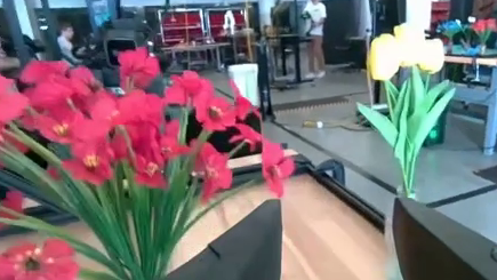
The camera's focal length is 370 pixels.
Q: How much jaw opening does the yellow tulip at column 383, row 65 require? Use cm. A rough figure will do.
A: The breadth of the yellow tulip at column 383, row 65 is about 3 centimetres.
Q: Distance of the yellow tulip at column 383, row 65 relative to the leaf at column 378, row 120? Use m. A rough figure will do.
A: A string stretched from the leaf at column 378, row 120 to the yellow tulip at column 383, row 65 would measure 0.06 metres.
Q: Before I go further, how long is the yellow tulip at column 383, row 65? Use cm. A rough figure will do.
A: A ruler laid along the yellow tulip at column 383, row 65 would read about 5 centimetres.
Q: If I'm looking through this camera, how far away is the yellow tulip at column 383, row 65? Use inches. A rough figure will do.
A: The yellow tulip at column 383, row 65 sits 15 inches from the camera.
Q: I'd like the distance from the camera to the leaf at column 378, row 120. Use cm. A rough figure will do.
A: From where the picture was taken, the leaf at column 378, row 120 is about 41 centimetres away.
